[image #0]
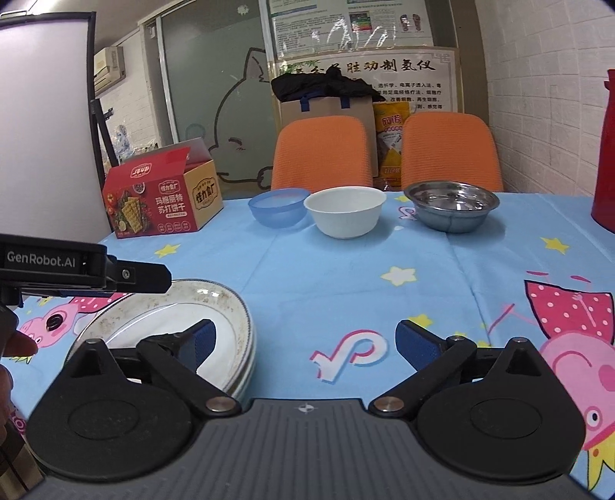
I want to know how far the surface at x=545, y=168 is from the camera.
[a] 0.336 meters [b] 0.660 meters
[b]
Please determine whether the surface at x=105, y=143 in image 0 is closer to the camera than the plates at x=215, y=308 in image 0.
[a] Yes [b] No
[b]
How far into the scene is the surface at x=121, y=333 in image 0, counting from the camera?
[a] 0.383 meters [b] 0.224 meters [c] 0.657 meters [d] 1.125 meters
[b]
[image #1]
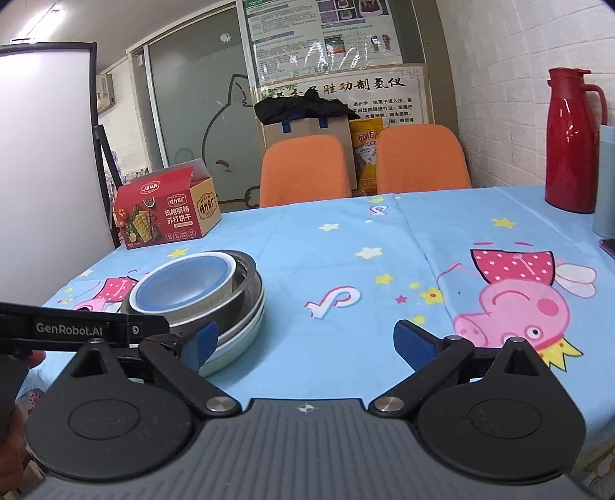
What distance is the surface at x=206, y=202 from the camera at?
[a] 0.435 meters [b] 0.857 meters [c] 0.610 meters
[c]
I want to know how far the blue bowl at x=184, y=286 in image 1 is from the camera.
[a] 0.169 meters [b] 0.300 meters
[b]
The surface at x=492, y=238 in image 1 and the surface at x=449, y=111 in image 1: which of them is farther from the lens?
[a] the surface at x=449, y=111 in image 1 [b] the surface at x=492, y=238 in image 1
[a]
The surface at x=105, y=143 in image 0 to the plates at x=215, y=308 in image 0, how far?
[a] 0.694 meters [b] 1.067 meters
[a]
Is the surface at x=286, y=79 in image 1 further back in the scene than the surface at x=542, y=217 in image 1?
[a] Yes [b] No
[a]
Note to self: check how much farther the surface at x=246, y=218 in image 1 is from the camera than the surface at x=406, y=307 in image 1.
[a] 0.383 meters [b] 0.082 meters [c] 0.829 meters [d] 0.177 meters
[a]
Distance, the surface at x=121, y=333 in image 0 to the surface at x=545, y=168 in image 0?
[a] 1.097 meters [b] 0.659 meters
[a]
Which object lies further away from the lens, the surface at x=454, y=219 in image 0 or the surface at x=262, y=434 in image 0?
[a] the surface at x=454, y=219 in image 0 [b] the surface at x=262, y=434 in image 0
[a]
